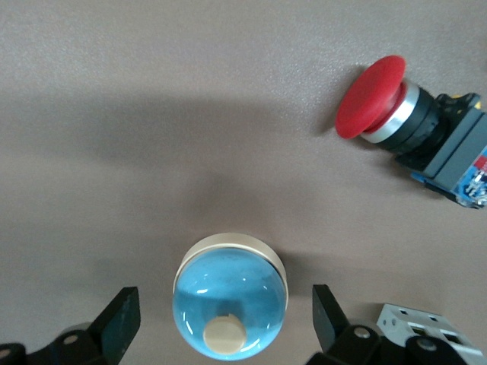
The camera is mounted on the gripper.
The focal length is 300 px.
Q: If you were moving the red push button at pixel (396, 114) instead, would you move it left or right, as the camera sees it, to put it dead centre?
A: left
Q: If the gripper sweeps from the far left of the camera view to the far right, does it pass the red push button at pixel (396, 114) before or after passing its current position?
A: after
